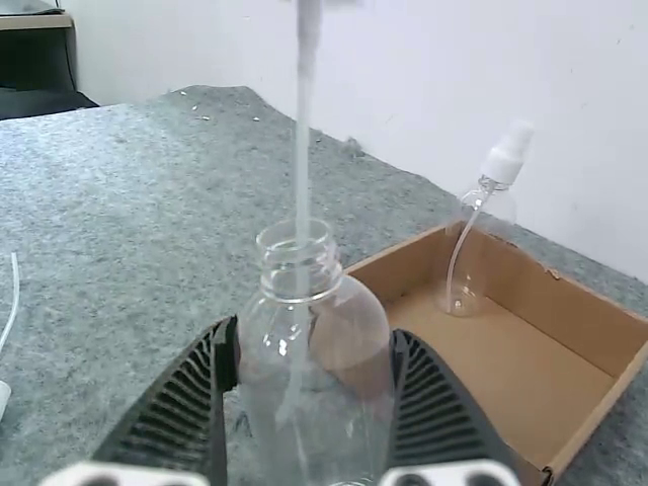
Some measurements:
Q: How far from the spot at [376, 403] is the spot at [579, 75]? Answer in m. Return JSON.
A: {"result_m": 0.425}
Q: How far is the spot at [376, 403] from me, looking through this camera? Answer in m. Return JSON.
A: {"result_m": 0.118}
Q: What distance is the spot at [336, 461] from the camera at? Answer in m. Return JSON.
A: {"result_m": 0.120}
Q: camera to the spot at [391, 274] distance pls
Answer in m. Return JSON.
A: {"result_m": 0.321}
